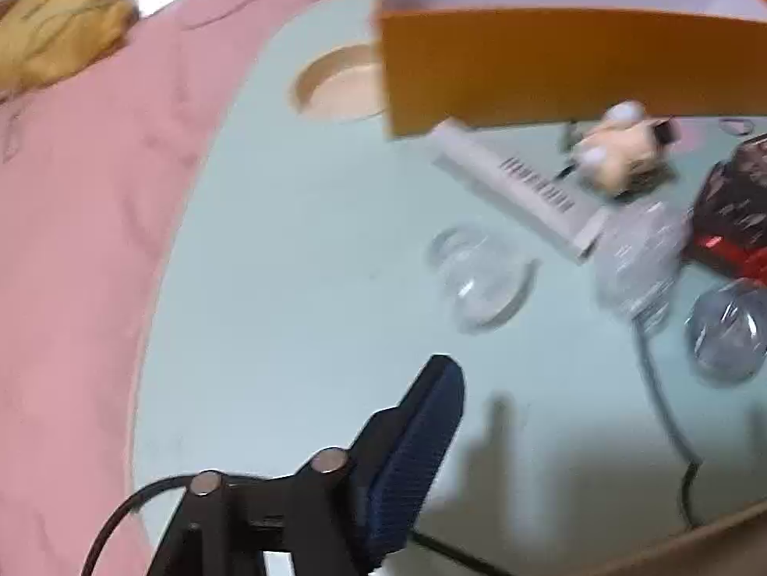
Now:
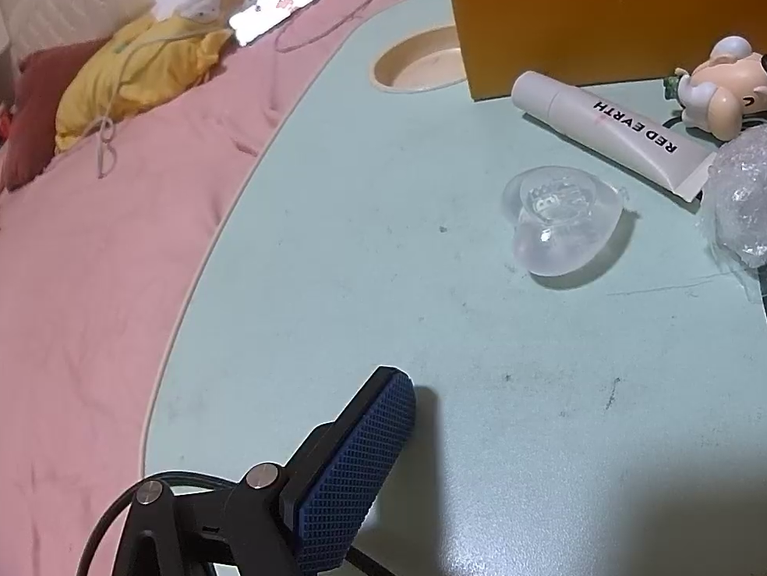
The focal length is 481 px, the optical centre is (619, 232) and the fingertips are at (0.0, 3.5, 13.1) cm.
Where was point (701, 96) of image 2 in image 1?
[594, 158]
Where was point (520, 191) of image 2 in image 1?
[443, 246]
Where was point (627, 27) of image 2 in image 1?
[531, 81]
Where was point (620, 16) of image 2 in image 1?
[524, 72]
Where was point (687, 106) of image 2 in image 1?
[582, 163]
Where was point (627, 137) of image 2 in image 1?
[529, 200]
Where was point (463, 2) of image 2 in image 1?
[393, 56]
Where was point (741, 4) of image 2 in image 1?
[640, 60]
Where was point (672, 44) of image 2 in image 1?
[572, 95]
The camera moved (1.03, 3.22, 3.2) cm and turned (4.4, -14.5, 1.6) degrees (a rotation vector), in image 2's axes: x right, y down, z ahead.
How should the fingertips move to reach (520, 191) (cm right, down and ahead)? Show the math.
Same point in image 1: (443, 246)
Lens distortion: small
With the camera's turn undone = (443, 246) rotated by (-4.4, 14.5, -1.6) degrees = (572, 284)
Parallax in y = 284 - 191 = 93 px
Pixels from centre = 284 - 232 = 52 px
Depth = (focal length · move down - pixels from centre · move ahead) / parallax = (481 · 3.22 - 52 · 3.2) / 93 = (1548.82 - 166.4) / 93 = 1382.42 / 93 = 14.9 cm
Right of the camera = (x - centre x) · depth / focal length = (520 - 619) · 14.9 / 481 = -3.1 cm
Down from the camera = (y - centre y) · depth / focal length = (191 - 232) · 14.9 / 481 = -1.3 cm
Offset = (right, down, depth) - fingertips = (-3.1, -1.3, 14.9) - (0.0, 3.5, 13.1) = (-3.1, -4.8, 1.8) cm
If I closed now, would that point be between the fingertips? no
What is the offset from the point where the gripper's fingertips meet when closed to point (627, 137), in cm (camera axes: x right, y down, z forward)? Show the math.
Same point in image 1: (529, 200)
Lens distortion: small
With the camera's turn undone = (529, 200) rotated by (-4.4, 14.5, -1.6) degrees = (652, 238)
Parallax in y = 238 - 137 = 101 px
Pixels from centre = 238 - 232 = 6 px
Depth = (focal length · move down - pixels from centre · move ahead) / parallax = (481 · 3.22 - 6 · 3.2) / 101 = (1548.82 - 19.2) / 101 = 1529.62 / 101 = 15.1 cm
Right of the camera = (x - centre x) · depth / focal length = (627 - 619) · 15.1 / 481 = 0.3 cm
Down from the camera = (y - centre y) · depth / focal length = (137 - 232) · 15.1 / 481 = -3.0 cm
Offset = (right, down, depth) - fingertips = (0.3, -3.0, 15.1) - (0.0, 3.5, 13.1) = (0.3, -6.5, 2.0) cm
If I closed now, would that point be between the fingertips? no
